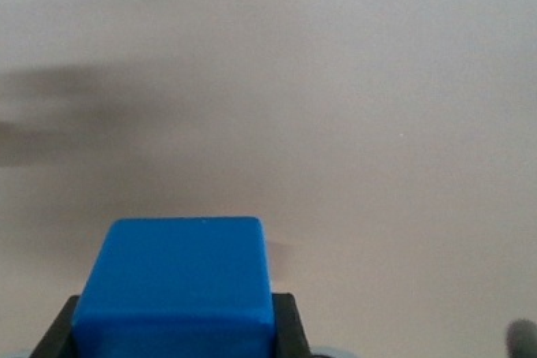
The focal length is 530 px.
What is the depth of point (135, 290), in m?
0.138
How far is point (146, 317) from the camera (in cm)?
12.9
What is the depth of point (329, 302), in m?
0.607
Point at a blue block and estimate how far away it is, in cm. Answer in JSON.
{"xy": [174, 320], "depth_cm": 12.9}
